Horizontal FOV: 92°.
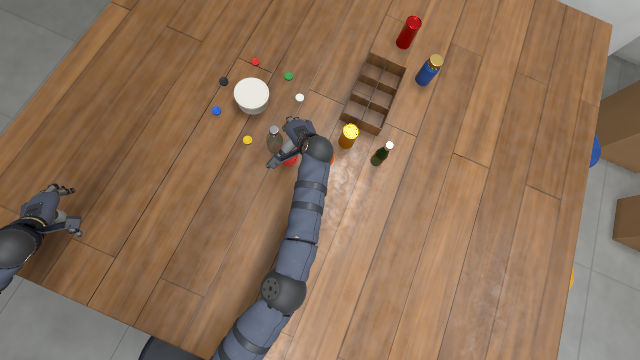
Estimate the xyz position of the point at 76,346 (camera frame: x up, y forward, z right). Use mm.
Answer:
(-837, 1567, -1224)

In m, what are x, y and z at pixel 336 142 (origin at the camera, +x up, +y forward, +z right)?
(0.129, 1.070, 0.057)

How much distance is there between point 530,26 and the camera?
1306mm

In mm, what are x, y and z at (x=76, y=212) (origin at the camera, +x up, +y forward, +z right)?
(-96, 920, -719)

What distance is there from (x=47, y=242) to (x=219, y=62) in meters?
0.759

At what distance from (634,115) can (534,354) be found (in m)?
1.924

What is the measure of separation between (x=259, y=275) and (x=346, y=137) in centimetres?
49.7

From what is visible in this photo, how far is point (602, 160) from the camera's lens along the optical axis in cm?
220.1

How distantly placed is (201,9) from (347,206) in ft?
2.952

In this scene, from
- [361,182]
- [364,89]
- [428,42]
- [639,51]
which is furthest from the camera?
[639,51]

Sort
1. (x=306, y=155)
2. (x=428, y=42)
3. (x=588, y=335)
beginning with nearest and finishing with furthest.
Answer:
(x=306, y=155), (x=428, y=42), (x=588, y=335)

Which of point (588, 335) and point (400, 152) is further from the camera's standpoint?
point (588, 335)

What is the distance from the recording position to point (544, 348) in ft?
3.165

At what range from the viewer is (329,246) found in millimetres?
975

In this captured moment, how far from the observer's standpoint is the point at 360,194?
103.1 cm

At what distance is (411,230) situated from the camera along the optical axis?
1017 mm

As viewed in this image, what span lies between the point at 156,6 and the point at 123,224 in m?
0.791

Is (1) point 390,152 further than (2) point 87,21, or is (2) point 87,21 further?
(2) point 87,21

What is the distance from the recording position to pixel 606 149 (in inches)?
82.91

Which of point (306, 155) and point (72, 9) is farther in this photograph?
point (72, 9)

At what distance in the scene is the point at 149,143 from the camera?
3.276ft

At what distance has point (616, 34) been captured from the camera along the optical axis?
1771mm

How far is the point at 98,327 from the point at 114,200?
1087 millimetres
